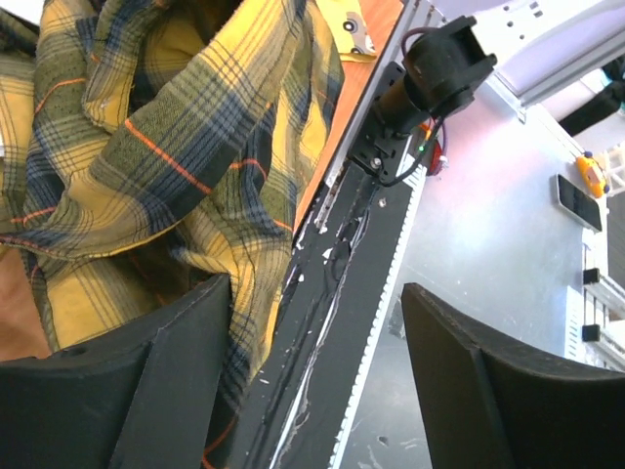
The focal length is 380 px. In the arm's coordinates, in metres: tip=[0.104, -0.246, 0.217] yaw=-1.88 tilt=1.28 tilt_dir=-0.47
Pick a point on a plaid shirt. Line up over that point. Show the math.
Plaid shirt: at (159, 153)
Going straight down, the gripper lands at: (199, 334)
Offset right in the image: about -0.065 m
Offset up in the image: about 0.042 m
Image right, in the arm's axes = (cos(yaw), sin(yaw)) = (cos(-1.88), sin(-1.88)) = (-0.304, -0.953)
Image up, in the arm's axes = (-sin(yaw), cos(yaw)) = (0.953, -0.304)
Move = offset right * image right + offset up * image up = -0.065 * (-0.304, -0.953) + 0.042 * (0.953, -0.304) = (0.060, 0.049) m
New position = tip + move = (0.104, -0.246) + (0.060, 0.049) = (0.164, -0.197) m
Length of the move = sqrt(0.060^2 + 0.049^2) = 0.077 m
Lined up before moving (within 0.02 m)? 0.077 >= 0.02, so no
